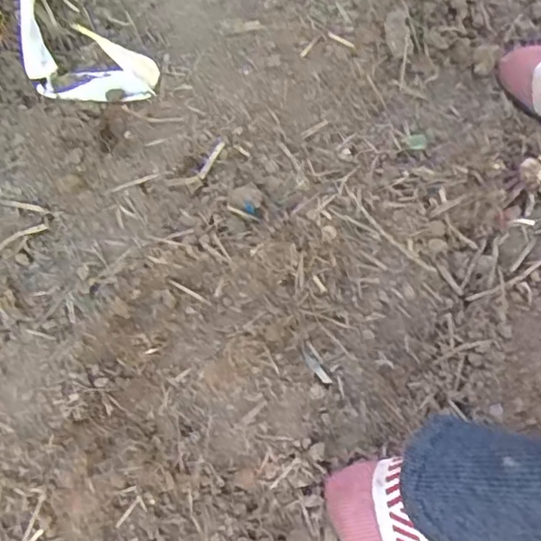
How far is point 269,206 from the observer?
58.4 centimetres

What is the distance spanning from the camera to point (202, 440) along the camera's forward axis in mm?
479

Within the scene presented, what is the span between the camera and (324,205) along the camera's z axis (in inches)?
23.00

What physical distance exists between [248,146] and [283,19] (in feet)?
0.551

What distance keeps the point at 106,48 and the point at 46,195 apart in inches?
6.25

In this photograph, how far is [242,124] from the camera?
61.0 cm

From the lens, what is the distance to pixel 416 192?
23.39 inches

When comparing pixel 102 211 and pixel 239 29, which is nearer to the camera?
pixel 102 211

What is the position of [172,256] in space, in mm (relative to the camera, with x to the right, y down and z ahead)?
(-90, -13, 551)

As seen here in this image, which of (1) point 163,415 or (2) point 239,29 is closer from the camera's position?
(1) point 163,415

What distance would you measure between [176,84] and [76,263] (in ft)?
0.716

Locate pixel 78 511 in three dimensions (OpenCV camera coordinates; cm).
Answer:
(-14.8, 18.5, 45.8)

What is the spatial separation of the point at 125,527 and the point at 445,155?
448mm

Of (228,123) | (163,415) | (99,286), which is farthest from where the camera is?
(228,123)

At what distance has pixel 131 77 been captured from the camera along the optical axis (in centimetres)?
61.4

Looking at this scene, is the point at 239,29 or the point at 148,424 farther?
the point at 239,29

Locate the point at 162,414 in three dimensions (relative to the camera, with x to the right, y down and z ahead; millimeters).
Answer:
(-88, 117, 485)

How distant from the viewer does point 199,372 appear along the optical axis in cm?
49.7

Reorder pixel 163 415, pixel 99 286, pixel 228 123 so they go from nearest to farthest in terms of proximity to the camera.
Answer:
pixel 163 415 < pixel 99 286 < pixel 228 123

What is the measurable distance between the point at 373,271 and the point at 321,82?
0.705 feet

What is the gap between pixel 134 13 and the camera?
2.275ft

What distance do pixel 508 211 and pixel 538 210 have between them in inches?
1.16

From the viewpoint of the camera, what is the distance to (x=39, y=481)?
1.539ft
